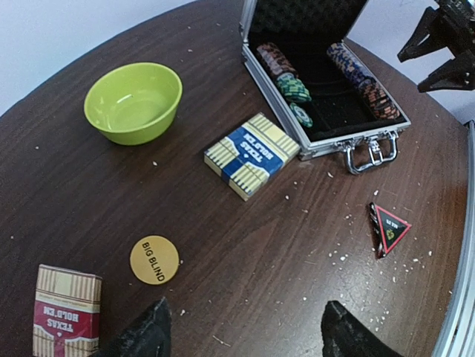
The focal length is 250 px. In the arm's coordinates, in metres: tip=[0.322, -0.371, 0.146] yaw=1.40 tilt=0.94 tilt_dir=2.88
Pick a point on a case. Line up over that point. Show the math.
Case: pixel (304, 27)
Spot straight below the gripper: (227, 315)
Error right in the picture ≈ 0.107 m
Error up in the picture ≈ 0.412 m
Picture right, in the arm's axes = (cos(yaw), sin(yaw)) = (cos(1.40), sin(1.40)) = (0.170, 0.985)
Picture up, in the arm's axes = (-sin(yaw), cos(yaw)) = (-0.985, 0.170)
Move = error right × picture right + error up × picture up = 0.107 × (0.170, 0.985) + 0.412 × (-0.985, 0.170) = (-0.388, 0.175) m
New position = tip + move = (0.322, -0.371) + (-0.388, 0.175) = (-0.066, -0.196) m
Distance to move = √((-0.388)² + 0.175²) = 0.426 m
Already lined up (within 0.02 m)? 0.426 ≥ 0.02, so no
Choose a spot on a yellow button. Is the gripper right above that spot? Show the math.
Yellow button: pixel (154, 254)
Spot straight below the gripper: (227, 315)
Error right in the picture ≈ -0.072 m
Error up in the picture ≈ 0.053 m
Picture right, in the arm's axes = (cos(yaw), sin(yaw)) = (cos(1.40), sin(1.40)) = (0.170, 0.985)
Picture up, in the arm's axes = (-sin(yaw), cos(yaw)) = (-0.985, 0.170)
Move = error right × picture right + error up × picture up = -0.072 × (0.170, 0.985) + 0.053 × (-0.985, 0.170) = (-0.064, -0.062) m
New position = tip + move = (0.322, -0.371) + (-0.064, -0.062) = (0.258, -0.433) m
Distance to move = √((-0.064)² + (-0.062)²) = 0.089 m
Lined up (within 0.02 m)? 0.089 ≥ 0.02, so no
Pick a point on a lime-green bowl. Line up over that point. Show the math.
Lime-green bowl: pixel (130, 104)
Spot straight below the gripper: (227, 315)
Error right in the picture ≈ -0.135 m
Error up in the picture ≈ 0.231 m
Picture right, in the arm's axes = (cos(yaw), sin(yaw)) = (cos(1.40), sin(1.40)) = (0.170, 0.985)
Picture up, in the arm's axes = (-sin(yaw), cos(yaw)) = (-0.985, 0.170)
Move = error right × picture right + error up × picture up = -0.135 × (0.170, 0.985) + 0.231 × (-0.985, 0.170) = (-0.250, -0.094) m
New position = tip + move = (0.322, -0.371) + (-0.250, -0.094) = (0.072, -0.465) m
Distance to move = √((-0.250)² + (-0.094)²) = 0.267 m
Already lined up (within 0.02 m)? 0.267 ≥ 0.02, so no
